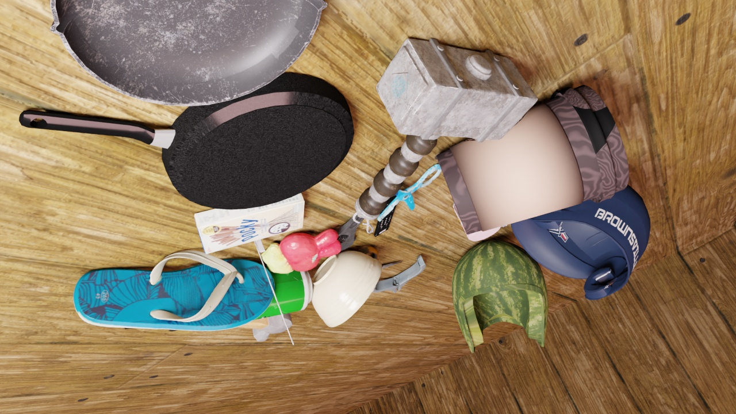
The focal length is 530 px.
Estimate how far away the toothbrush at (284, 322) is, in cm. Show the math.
Edges: (259, 239), (273, 332)
Real size across the view ~ 14.1 cm
Size in the image = sqrt((273 - 259)**2 + (332 - 239)**2) = 94 px
Distance from the camera = focal length * real size / size in the image = 530 * 14.1 / 94 = 79.5 cm
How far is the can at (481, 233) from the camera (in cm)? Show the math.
Edges: (452, 206), (499, 229)
Real size across the view ~ 9.9 cm
Size in the image = sqrt((499 - 452)**2 + (229 - 206)**2) = 52 px
Distance from the camera = focal length * real size / size in the image = 530 * 9.9 / 52 = 100.9 cm
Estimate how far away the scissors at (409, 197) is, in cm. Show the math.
Edges: (377, 220), (439, 165)
Real size across the view ~ 13.1 cm
Size in the image = sqrt((439 - 377)**2 + (220 - 165)**2) = 83 px
Distance from the camera = focal length * real size / size in the image = 530 * 13.1 / 83 = 83.7 cm
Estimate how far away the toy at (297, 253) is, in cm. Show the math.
Edges: (262, 255), (341, 247)
Real size across the view ~ 13.2 cm
Size in the image = sqrt((341 - 262)**2 + (255 - 247)**2) = 79 px
Distance from the camera = focal length * real size / size in the image = 530 * 13.2 / 79 = 88.6 cm
